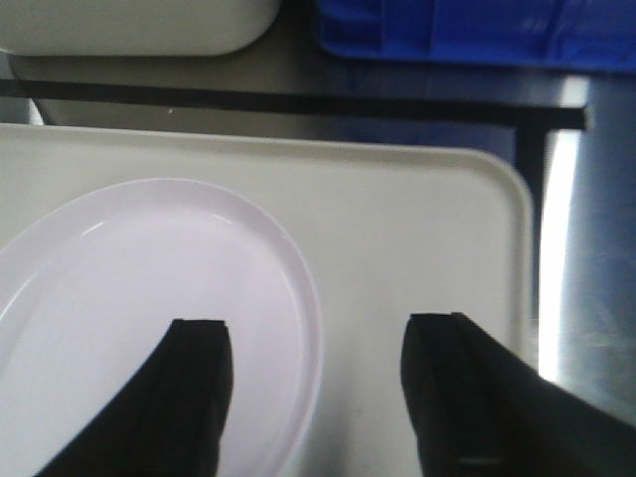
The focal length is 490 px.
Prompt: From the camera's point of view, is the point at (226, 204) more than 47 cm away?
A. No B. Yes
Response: A. No

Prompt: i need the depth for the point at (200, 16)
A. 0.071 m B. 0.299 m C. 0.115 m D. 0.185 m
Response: B. 0.299 m

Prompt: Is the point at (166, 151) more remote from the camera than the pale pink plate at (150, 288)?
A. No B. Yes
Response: B. Yes

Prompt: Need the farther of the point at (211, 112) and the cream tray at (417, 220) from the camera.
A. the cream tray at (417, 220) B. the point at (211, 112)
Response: B. the point at (211, 112)

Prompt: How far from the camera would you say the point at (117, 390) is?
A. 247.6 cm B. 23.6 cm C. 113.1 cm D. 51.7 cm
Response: B. 23.6 cm

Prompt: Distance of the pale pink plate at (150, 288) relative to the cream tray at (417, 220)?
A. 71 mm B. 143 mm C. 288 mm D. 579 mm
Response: B. 143 mm

